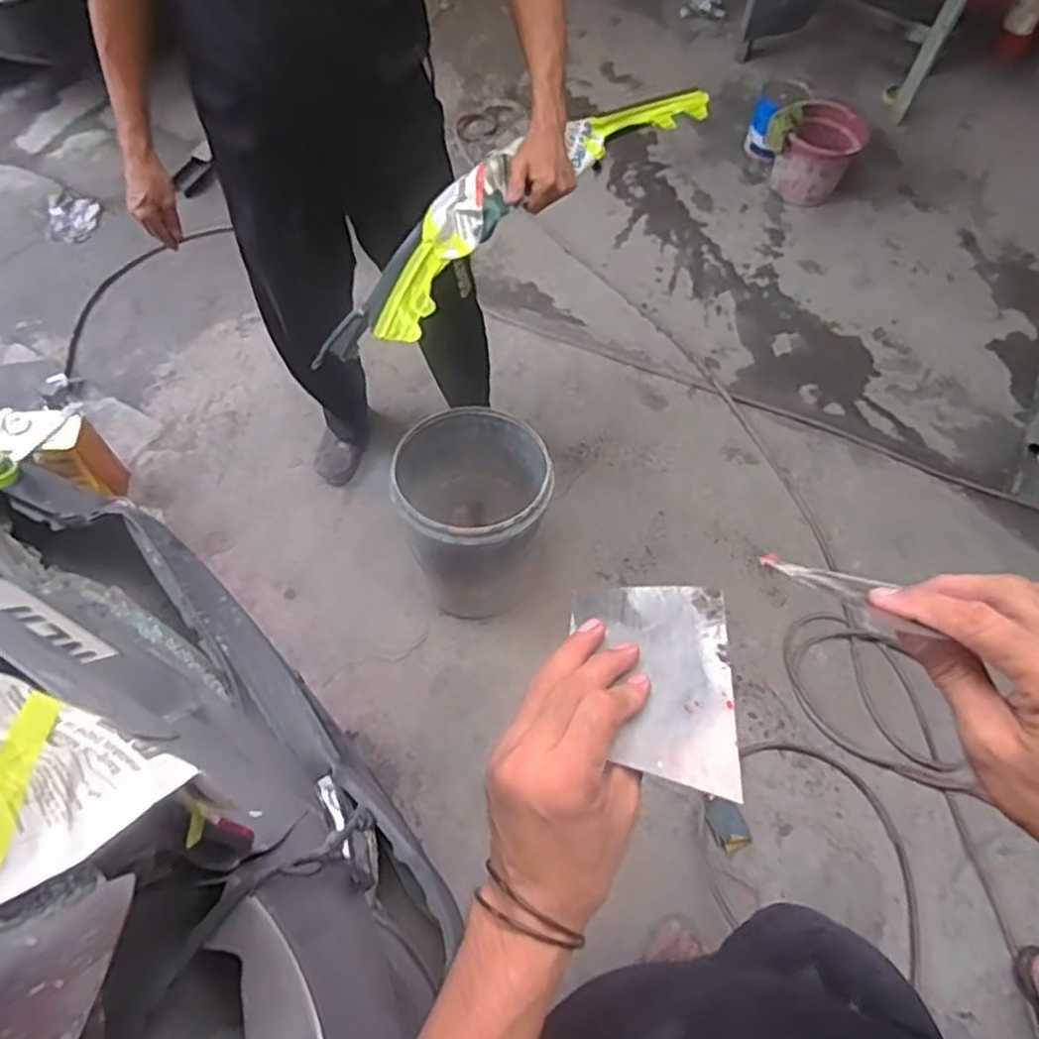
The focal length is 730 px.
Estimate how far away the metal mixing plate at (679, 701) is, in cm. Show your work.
Edges: (697, 586), (698, 791)
Real size: about 12.1 cm
Apparent size = sqrt((698 - 697)^2 + (791 - 586)^2) = 205 px
Depth = focal length * real size / apparent size = 730 * 12.1 / 205 = 43.1 cm
